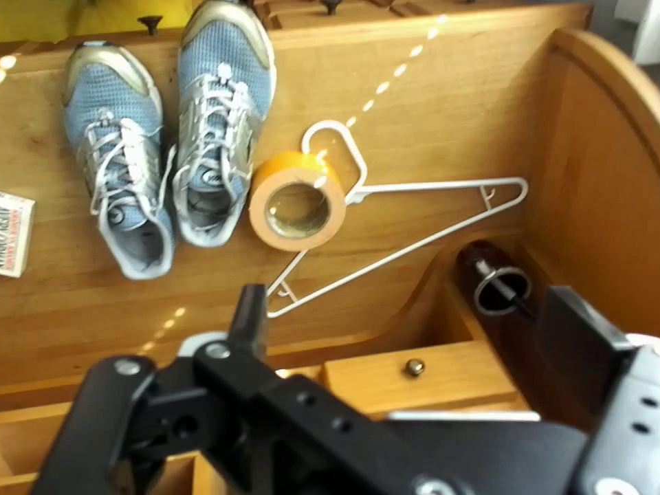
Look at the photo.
Please determine whether the small drawer at (384,379) is closer to the camera than the dark cup at (471,265). Yes or no?
Yes.
Which one is deeper in the image, pixel (640,84) or the orange tape roll at (333,207)?
The orange tape roll at (333,207).
what is distance between the dark cup at (471,265) and pixel (97,159)
Measure in cm. Roughly is fine.
49 centimeters.
